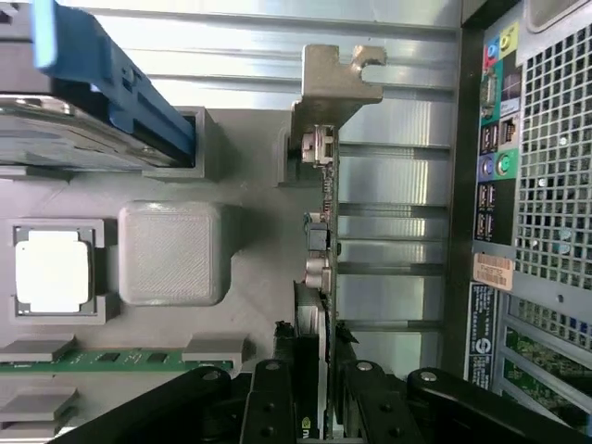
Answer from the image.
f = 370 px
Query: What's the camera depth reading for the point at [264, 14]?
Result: 239 millimetres
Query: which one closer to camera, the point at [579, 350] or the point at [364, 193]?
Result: The point at [579, 350]
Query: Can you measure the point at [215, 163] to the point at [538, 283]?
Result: 186 millimetres
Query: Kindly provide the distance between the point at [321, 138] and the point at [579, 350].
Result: 145 millimetres
